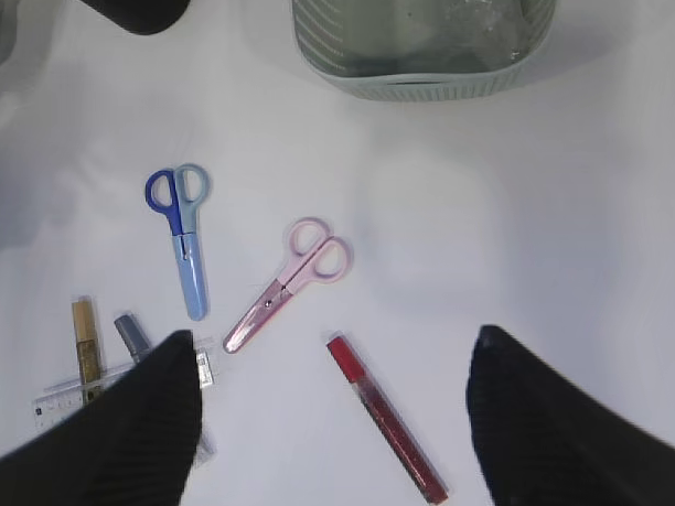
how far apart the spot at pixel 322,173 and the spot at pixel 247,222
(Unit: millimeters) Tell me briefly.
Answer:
Around 71 mm.
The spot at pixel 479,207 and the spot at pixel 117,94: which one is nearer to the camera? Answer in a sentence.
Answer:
The closer one is the spot at pixel 479,207.
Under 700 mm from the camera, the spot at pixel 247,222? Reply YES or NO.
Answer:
YES.
